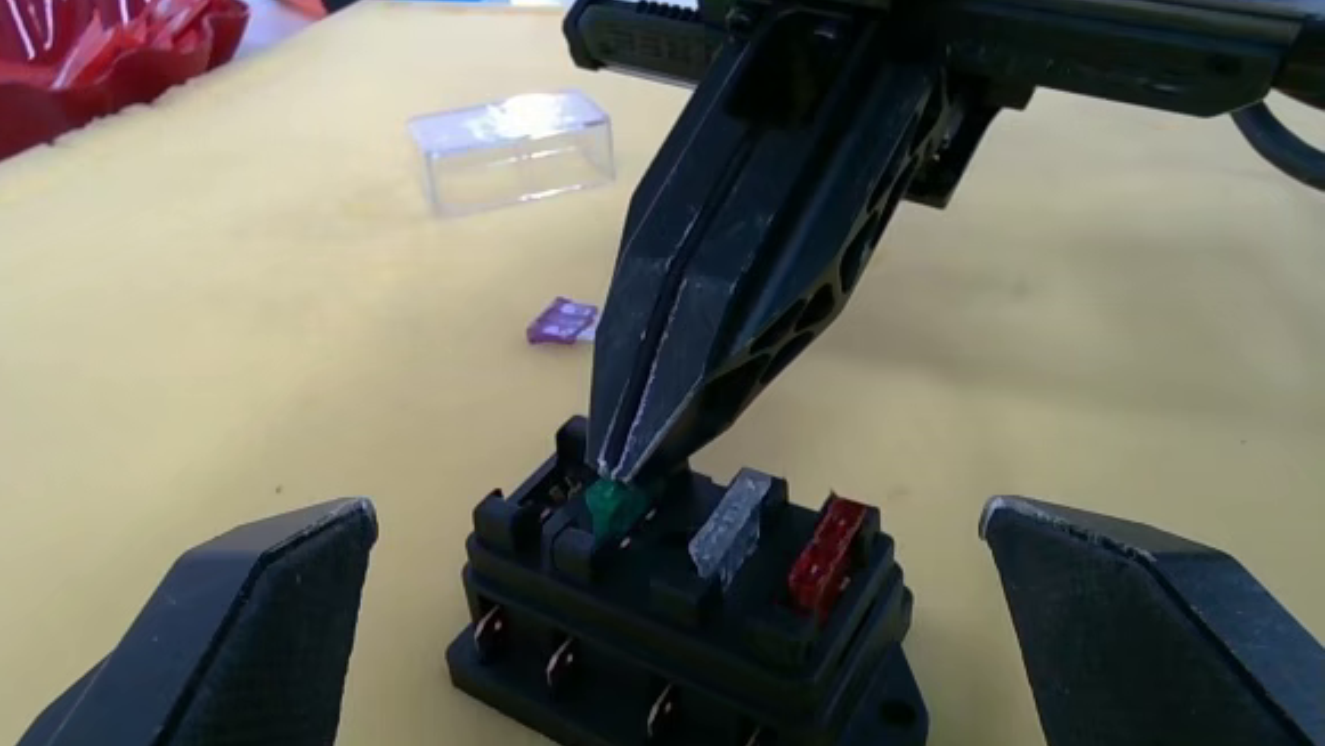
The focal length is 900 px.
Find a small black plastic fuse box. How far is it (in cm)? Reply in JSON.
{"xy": [740, 703], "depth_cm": 12.7}
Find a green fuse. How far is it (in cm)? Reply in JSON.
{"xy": [612, 503], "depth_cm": 13.4}
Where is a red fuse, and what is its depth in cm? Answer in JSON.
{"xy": [819, 571], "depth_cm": 12.6}
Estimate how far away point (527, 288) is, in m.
0.259
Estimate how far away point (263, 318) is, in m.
0.255
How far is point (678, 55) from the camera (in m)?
0.161
